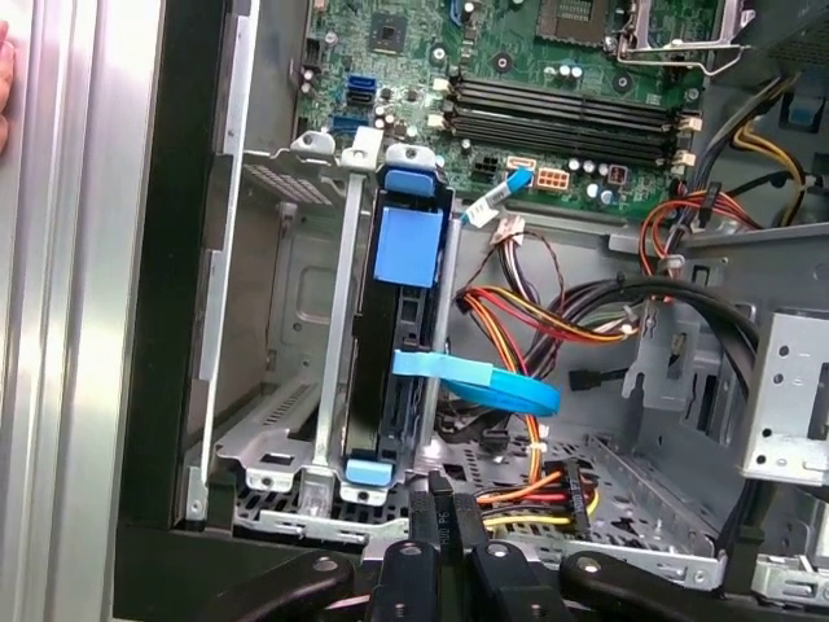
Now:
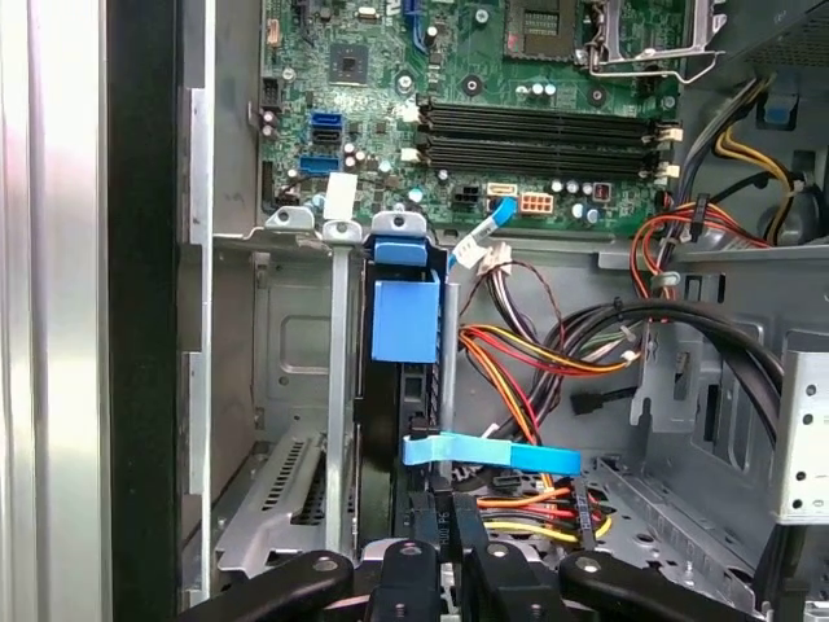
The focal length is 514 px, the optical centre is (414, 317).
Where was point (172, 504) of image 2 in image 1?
[183, 383]
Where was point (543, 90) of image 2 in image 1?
[570, 72]
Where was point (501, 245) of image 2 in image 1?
[516, 218]
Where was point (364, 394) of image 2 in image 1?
[364, 311]
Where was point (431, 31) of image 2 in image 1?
[468, 7]
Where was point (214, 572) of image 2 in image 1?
[213, 458]
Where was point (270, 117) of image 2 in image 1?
[309, 75]
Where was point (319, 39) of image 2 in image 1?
[362, 7]
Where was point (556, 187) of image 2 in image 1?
[573, 165]
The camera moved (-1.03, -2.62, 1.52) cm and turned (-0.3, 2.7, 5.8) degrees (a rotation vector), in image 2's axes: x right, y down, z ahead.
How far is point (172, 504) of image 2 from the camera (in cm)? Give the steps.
In image 1: (183, 383)
Lens distortion: small
Corrected for the turn = (183, 383) rotated by (0.3, -2.7, -5.8) degrees = (161, 406)
Shift in y = 406 - 504 = -98 px
Pixels from centre = 406 - 317 = 89 px
Depth = (focal length · move down - pixels from centre · move ahead) / shift = (514 · (-2.62) - 89 · 1.52) / (-98) = (-1346.68 - 135.28) / (-98) = -1481.96 / (-98) = 15.1 cm
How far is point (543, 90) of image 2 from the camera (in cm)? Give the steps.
In image 1: (570, 72)
Lens distortion: small
Corrected for the turn = (570, 72) rotated by (0.3, -2.7, -5.8) degrees = (519, 58)
Shift in y = 58 - 90 = -32 px
Pixels from centre = 58 - 317 = -259 px
Depth = (focal length · move down - pixels from centre · move ahead) / shift = (514 · (-2.62) - (-259) · 1.52) / (-32) = (-1346.68 - (-393.68)) / (-32) = -953 / (-32) = 29.8 cm
